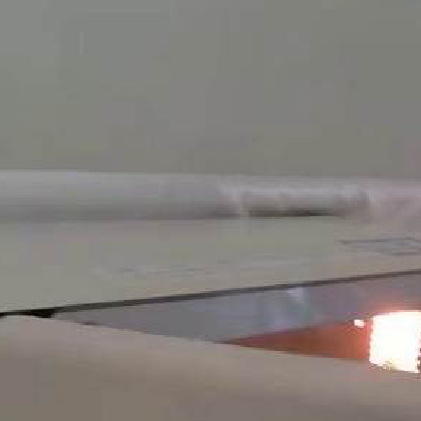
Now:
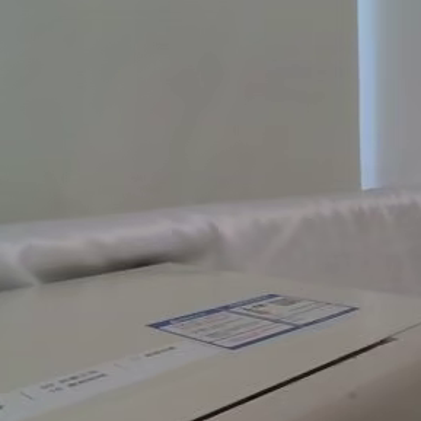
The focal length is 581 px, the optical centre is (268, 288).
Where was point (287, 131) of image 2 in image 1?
out of view
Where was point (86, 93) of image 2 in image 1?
[278, 86]
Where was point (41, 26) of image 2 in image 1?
[255, 35]
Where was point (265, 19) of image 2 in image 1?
[417, 33]
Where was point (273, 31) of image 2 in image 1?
out of view
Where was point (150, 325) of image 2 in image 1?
[339, 242]
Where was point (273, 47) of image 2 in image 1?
[420, 56]
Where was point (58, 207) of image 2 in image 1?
[248, 168]
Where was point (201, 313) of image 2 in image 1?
[368, 240]
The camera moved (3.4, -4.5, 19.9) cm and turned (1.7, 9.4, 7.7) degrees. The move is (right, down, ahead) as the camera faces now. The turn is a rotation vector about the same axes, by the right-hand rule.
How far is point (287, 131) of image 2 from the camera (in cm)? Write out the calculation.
Same point in image 1: out of view, so can't triangulate
Estimated depth ≈ 83.0 cm
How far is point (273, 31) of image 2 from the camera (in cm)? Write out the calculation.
Same point in image 1: out of view, so can't triangulate
Estimated depth ≈ 78.0 cm
